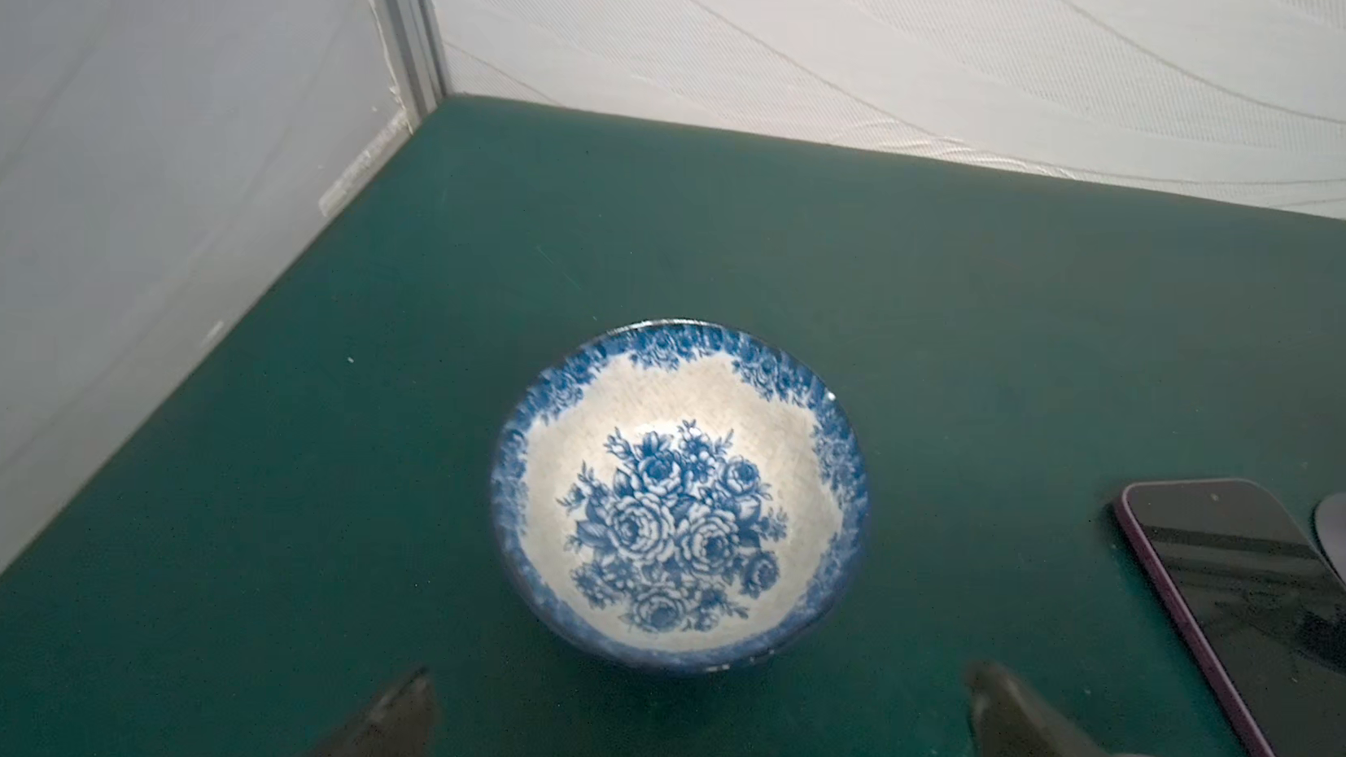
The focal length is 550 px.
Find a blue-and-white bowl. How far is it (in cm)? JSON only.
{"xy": [679, 475], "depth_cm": 21.9}
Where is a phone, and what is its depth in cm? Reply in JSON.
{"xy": [1340, 729], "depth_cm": 18.7}
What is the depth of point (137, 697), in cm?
16.9
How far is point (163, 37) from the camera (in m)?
0.26
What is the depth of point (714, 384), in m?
0.22
